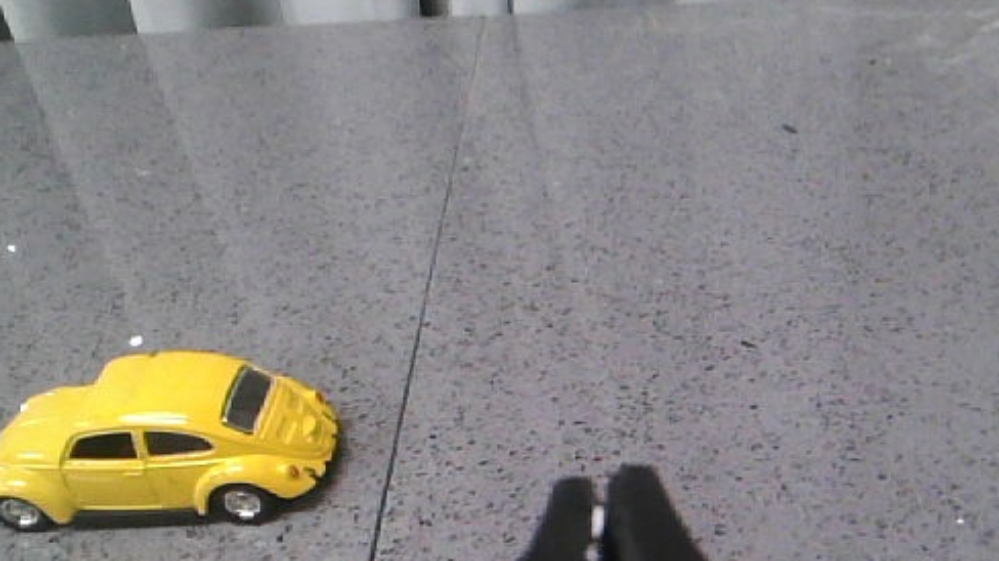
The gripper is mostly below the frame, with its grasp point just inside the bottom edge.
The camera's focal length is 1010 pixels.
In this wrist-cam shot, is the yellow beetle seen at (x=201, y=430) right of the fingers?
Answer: no
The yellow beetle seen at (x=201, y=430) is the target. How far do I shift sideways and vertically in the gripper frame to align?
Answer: 12.1 centimetres to the left, then 7.7 centimetres down
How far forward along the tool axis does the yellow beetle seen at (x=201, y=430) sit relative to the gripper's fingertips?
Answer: about 16.4 centimetres
